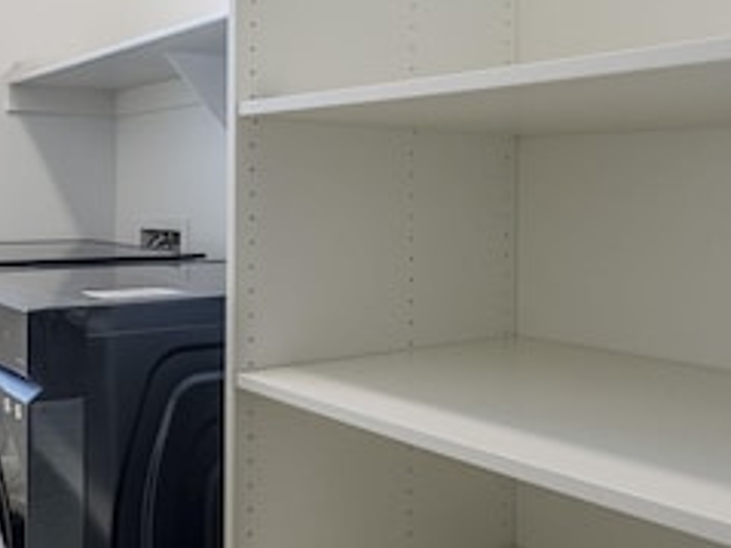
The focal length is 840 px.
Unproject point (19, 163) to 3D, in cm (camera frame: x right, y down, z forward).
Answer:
(-111, -35, 251)

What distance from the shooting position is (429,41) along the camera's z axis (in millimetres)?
1280

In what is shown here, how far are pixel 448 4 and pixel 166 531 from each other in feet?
2.92

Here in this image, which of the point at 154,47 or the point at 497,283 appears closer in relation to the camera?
the point at 497,283

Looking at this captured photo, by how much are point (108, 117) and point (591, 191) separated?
1832mm

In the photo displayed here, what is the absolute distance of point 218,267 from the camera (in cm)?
188

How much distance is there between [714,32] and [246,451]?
0.84 meters

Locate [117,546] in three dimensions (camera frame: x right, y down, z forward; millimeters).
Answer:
(-348, 373, 1148)

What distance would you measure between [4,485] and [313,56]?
28.8 inches

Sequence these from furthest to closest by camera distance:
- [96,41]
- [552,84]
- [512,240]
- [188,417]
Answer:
[96,41], [512,240], [188,417], [552,84]

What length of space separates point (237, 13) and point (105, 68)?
1297mm

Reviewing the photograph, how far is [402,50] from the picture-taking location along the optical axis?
1.23 m

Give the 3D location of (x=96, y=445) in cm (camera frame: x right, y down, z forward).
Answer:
(-38, 24, 113)

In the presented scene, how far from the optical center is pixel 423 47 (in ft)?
4.17

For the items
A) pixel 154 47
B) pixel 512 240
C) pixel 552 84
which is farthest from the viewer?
pixel 154 47

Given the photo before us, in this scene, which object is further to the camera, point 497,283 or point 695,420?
point 497,283

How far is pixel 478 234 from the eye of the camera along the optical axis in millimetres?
1396

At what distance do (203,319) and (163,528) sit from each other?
0.30 meters

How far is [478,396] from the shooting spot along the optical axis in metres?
1.05

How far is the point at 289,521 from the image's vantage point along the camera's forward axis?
1154mm

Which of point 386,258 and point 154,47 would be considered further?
point 154,47

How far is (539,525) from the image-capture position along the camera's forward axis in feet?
4.77

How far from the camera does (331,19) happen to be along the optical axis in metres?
1.14
